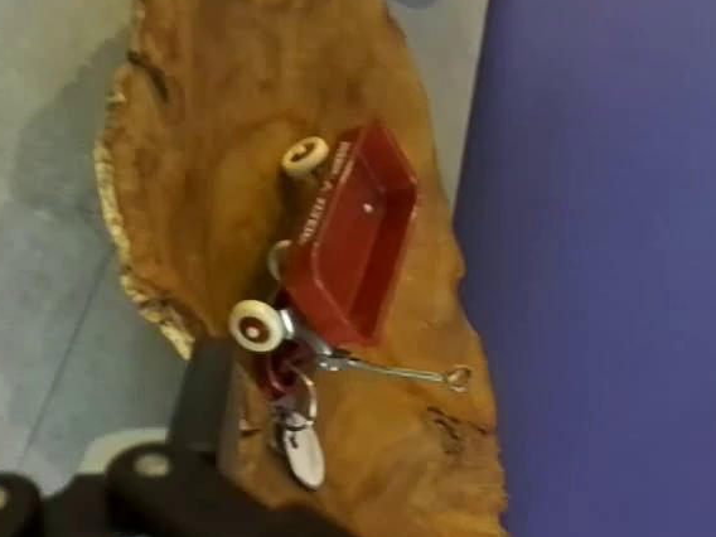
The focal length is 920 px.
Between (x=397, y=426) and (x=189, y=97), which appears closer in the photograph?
(x=189, y=97)

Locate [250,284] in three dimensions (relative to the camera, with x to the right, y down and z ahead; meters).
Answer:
(-0.043, 0.006, 0.360)

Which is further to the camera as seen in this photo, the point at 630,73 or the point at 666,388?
the point at 630,73

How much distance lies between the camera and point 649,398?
0.516 meters

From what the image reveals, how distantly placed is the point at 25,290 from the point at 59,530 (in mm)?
181

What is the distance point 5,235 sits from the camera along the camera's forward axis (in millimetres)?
274

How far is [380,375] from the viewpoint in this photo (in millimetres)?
391

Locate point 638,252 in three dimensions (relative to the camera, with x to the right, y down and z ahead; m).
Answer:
(0.166, -0.009, 0.559)

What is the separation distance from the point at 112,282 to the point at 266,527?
0.227 m

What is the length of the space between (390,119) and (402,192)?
0.150ft

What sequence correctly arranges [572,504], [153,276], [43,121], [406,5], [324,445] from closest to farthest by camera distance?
[153,276]
[43,121]
[324,445]
[572,504]
[406,5]

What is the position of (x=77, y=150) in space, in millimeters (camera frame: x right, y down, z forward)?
(-94, -39, 305)

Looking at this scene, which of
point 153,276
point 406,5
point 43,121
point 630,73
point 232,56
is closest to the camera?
point 153,276

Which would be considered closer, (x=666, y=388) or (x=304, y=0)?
(x=304, y=0)

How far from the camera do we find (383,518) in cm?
39.3

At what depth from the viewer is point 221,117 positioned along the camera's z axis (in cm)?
34.5

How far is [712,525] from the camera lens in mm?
472

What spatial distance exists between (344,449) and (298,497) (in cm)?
4.3

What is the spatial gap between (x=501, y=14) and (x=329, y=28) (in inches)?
13.22

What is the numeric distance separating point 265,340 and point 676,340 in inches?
11.12

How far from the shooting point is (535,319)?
1.872 ft

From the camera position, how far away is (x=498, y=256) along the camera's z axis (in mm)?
601

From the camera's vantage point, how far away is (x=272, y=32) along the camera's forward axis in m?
0.371
